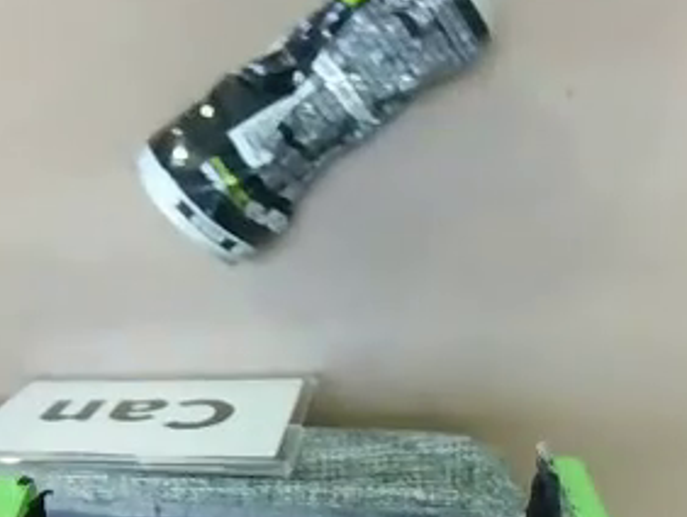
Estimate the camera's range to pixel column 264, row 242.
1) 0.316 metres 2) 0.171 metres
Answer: 1
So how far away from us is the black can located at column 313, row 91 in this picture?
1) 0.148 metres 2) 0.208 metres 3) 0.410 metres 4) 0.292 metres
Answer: 4
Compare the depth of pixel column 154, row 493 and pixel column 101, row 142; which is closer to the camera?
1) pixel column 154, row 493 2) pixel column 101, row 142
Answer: 1
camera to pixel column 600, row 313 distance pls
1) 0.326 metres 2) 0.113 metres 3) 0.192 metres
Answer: 1
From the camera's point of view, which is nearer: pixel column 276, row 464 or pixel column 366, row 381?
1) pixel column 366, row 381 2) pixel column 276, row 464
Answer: 2
